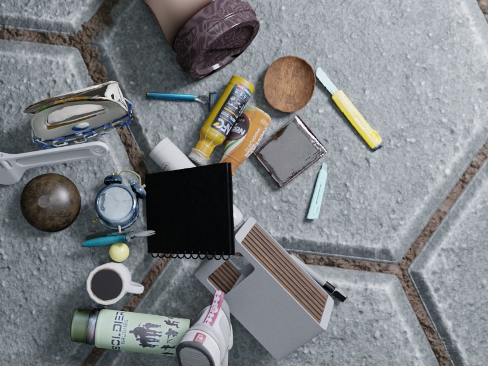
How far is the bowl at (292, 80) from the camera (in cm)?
108.2
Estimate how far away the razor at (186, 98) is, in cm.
108.9
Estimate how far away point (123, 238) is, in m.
1.059
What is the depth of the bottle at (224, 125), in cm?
106.9
